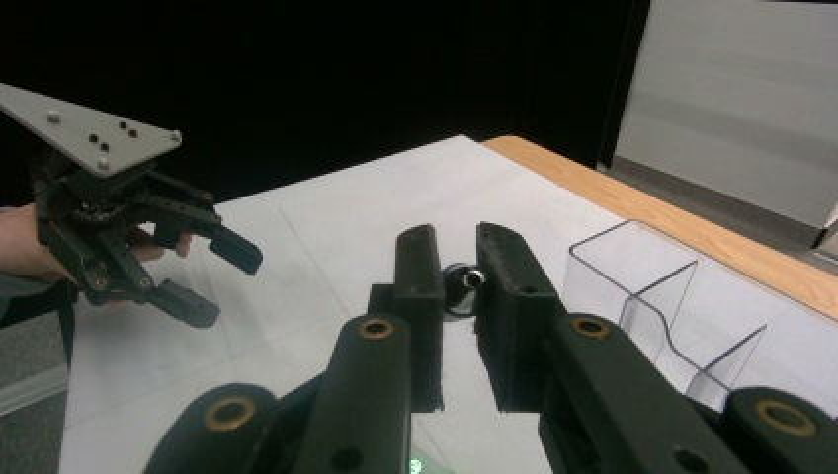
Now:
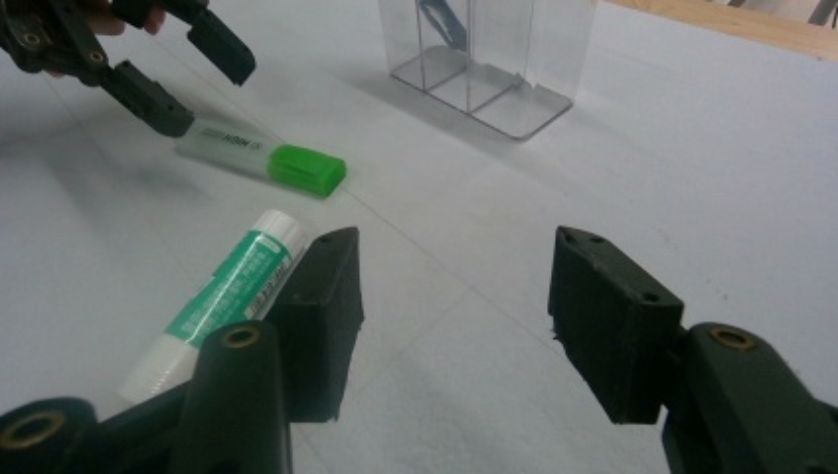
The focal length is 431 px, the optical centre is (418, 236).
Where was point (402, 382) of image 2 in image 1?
out of view
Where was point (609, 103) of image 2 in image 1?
out of view
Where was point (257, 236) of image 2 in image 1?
out of view
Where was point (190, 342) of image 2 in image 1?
out of view
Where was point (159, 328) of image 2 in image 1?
out of view
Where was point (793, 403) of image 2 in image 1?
on the gripper
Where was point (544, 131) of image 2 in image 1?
out of view
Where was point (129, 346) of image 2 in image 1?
out of view
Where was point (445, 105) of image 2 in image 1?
hidden
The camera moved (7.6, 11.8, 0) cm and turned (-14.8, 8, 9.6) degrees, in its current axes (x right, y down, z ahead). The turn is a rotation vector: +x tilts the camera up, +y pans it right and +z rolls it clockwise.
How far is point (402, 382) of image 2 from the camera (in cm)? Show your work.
In image 1: out of view, so can't triangulate
Depth by eye ~ 17.2 cm
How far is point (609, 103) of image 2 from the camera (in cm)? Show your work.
In image 1: out of view, so can't triangulate
Depth by eye ~ 27.7 cm
